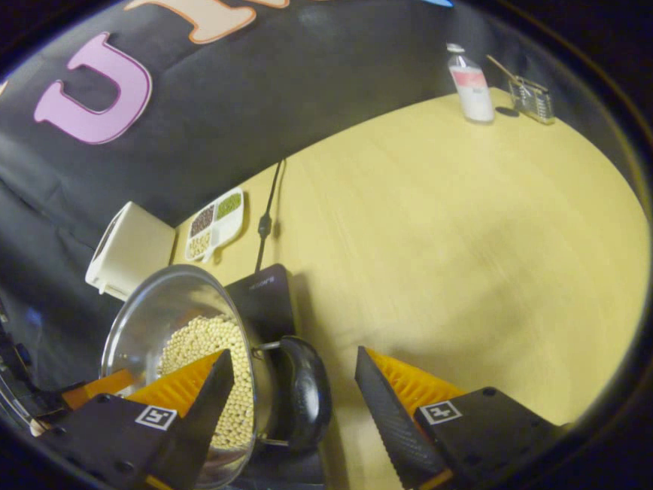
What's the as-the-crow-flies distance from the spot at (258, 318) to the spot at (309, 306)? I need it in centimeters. 7.1 cm
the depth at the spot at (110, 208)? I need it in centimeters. 39.9 cm
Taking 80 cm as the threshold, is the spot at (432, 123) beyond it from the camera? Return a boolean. False
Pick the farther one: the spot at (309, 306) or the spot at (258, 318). The spot at (309, 306)
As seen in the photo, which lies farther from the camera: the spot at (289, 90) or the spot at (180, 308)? The spot at (289, 90)
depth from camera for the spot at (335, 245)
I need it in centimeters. 31.2 cm
